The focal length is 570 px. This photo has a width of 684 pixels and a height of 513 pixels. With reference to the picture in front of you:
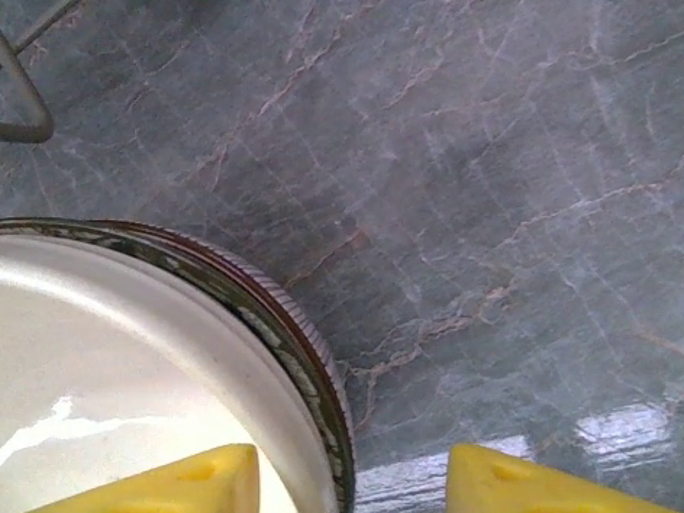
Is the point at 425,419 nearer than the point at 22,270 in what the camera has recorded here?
No

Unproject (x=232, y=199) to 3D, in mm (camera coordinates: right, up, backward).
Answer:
(-35, 18, -180)

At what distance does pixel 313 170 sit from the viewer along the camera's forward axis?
173mm

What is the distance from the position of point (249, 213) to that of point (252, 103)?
0.111 ft

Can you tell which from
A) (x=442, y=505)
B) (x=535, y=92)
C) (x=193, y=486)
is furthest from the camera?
(x=442, y=505)

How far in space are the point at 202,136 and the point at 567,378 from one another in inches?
5.26

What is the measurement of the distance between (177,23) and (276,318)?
11.4cm

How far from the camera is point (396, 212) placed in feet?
0.556

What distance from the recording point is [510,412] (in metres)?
0.169

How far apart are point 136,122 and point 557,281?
0.140 m

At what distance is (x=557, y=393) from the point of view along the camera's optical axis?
6.52 inches

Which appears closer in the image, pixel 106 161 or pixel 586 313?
pixel 586 313

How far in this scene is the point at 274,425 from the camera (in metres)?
0.086

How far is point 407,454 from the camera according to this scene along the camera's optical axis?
17.8 centimetres

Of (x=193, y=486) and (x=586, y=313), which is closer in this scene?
(x=193, y=486)

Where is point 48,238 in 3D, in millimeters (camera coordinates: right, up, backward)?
(-47, 3, -90)

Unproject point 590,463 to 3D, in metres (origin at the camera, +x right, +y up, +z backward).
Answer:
(0.074, -0.061, -0.166)

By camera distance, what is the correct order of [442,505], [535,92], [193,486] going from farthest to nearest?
[442,505] > [535,92] > [193,486]

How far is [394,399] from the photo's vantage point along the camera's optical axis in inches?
6.95

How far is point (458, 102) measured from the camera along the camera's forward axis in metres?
0.162

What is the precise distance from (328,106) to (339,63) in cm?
1.3

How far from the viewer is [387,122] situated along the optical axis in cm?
16.7

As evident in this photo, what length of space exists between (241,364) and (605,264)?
0.116m
